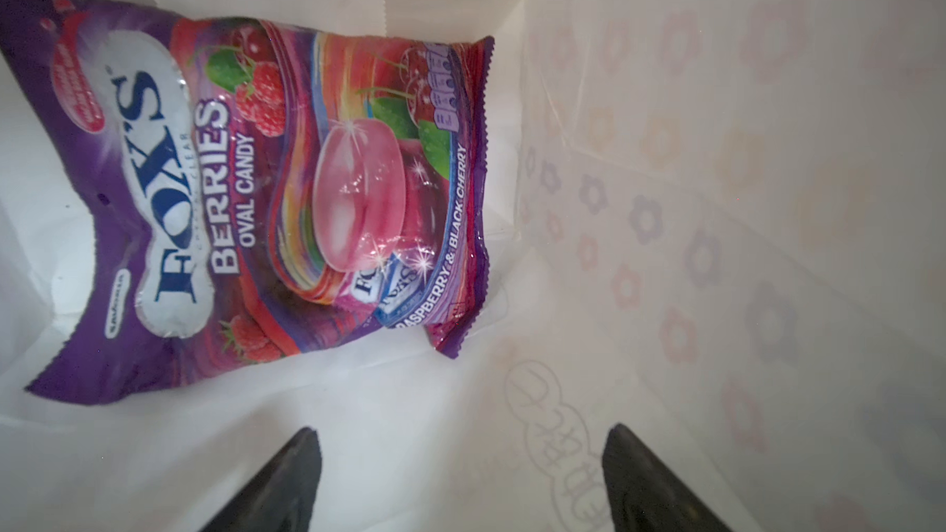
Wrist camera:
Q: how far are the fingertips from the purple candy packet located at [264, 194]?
About 9.2 centimetres.
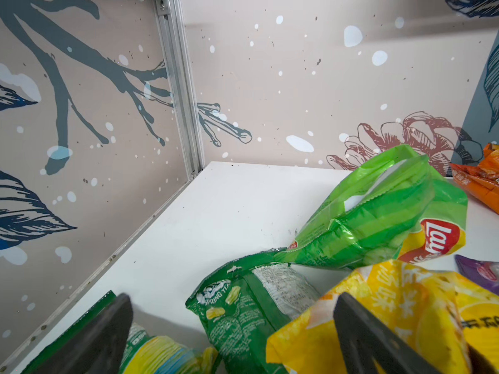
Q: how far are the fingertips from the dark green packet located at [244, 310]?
About 9.7 centimetres.
